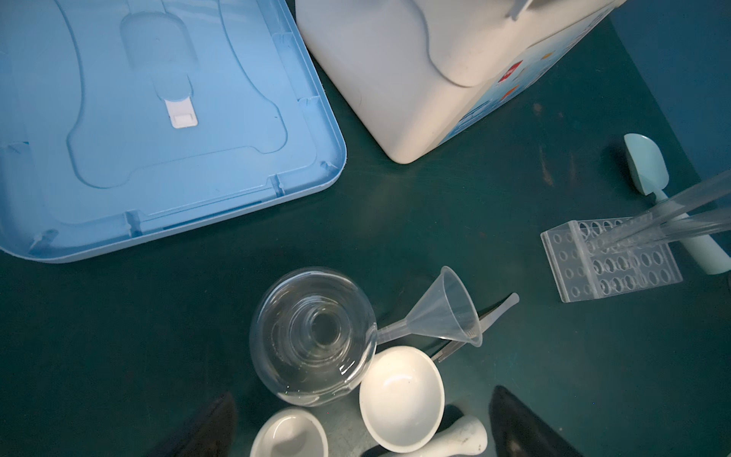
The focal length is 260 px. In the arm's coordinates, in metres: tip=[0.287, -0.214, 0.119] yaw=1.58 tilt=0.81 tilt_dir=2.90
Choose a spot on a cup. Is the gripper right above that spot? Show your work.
Cup: pixel (290, 435)
Spot straight below the gripper: (334, 374)
Error right in the image ≈ -0.021 m
Error up in the image ≈ -0.038 m
Image right, in the arm's axes = (cos(yaw), sin(yaw)) = (cos(1.58), sin(1.58)) = (-0.009, 1.000)
Image up, in the arm's axes = (-sin(yaw), cos(yaw)) = (-1.000, -0.009)
Move = error right × image right + error up × image up = -0.021 × (-0.009, 1.000) + (-0.038) × (-1.000, -0.009) = (0.038, -0.021) m
Target = tip + move = (0.287, -0.214) + (0.038, -0.021) = (0.325, -0.235) m
Distance to move = √(0.038² + (-0.021)²) = 0.043 m
Lined up (within 0.02 m)? 0.043 ≥ 0.02, so no
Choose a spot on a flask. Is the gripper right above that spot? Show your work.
Flask: pixel (312, 336)
Spot straight below the gripper: (334, 374)
Error right in the image ≈ -0.013 m
Error up in the image ≈ 0.019 m
Image right, in the arm's axes = (cos(yaw), sin(yaw)) = (cos(1.58), sin(1.58)) = (-0.009, 1.000)
Image up, in the arm's axes = (-sin(yaw), cos(yaw)) = (-1.000, -0.009)
Move = error right × image right + error up × image up = -0.013 × (-0.009, 1.000) + 0.019 × (-1.000, -0.009) = (-0.019, -0.013) m
Target = tip + move = (0.287, -0.214) + (-0.019, -0.013) = (0.268, -0.227) m
Distance to move = √((-0.019)² + (-0.013)²) = 0.023 m
Lined up (within 0.02 m)? 0.023 ≥ 0.02, so no
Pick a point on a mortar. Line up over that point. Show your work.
Mortar: pixel (402, 395)
Spot straight below the gripper: (334, 374)
Error right in the image ≈ 0.058 m
Error up in the image ≈ -0.021 m
Image right, in the arm's axes = (cos(yaw), sin(yaw)) = (cos(1.58), sin(1.58)) = (-0.009, 1.000)
Image up, in the arm's axes = (-sin(yaw), cos(yaw)) = (-1.000, -0.009)
Move = error right × image right + error up × image up = 0.058 × (-0.009, 1.000) + (-0.021) × (-1.000, -0.009) = (0.020, 0.058) m
Target = tip + move = (0.287, -0.214) + (0.020, 0.058) = (0.307, -0.156) m
Distance to move = √(0.020² + 0.058²) = 0.061 m
Lined up before moving (within 0.02 m)? 0.061 ≥ 0.02, so no
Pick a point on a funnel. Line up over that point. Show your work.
Funnel: pixel (446, 309)
Spot straight below the gripper: (334, 374)
Error right in the image ≈ 0.084 m
Error up in the image ≈ 0.035 m
Image right, in the arm's axes = (cos(yaw), sin(yaw)) = (cos(1.58), sin(1.58)) = (-0.009, 1.000)
Image up, in the arm's axes = (-sin(yaw), cos(yaw)) = (-1.000, -0.009)
Move = error right × image right + error up × image up = 0.084 × (-0.009, 1.000) + 0.035 × (-1.000, -0.009) = (-0.036, 0.084) m
Target = tip + move = (0.287, -0.214) + (-0.036, 0.084) = (0.251, -0.130) m
Distance to move = √((-0.036)² + 0.084²) = 0.091 m
Lined up before moving (within 0.02 m)? 0.091 ≥ 0.02, so no
